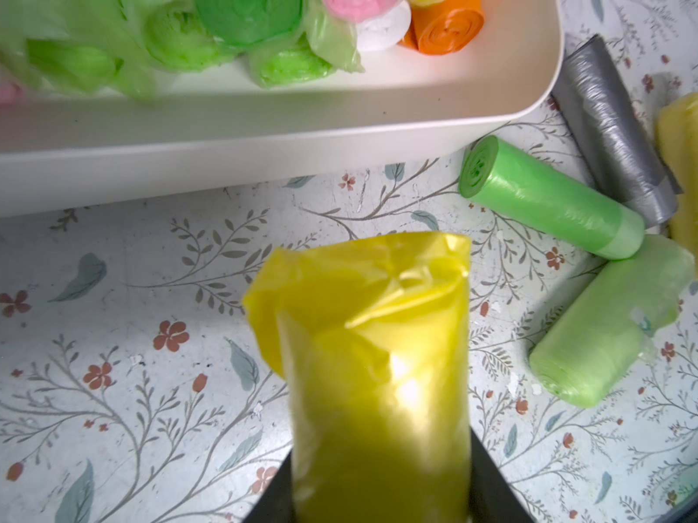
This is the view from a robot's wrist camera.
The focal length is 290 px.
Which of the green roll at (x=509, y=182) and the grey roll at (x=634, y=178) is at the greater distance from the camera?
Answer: grey roll
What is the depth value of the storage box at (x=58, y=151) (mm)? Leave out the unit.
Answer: 89
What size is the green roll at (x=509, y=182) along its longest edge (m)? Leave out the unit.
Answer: 0.149
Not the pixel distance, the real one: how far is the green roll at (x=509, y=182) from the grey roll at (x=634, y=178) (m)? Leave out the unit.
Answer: 0.121
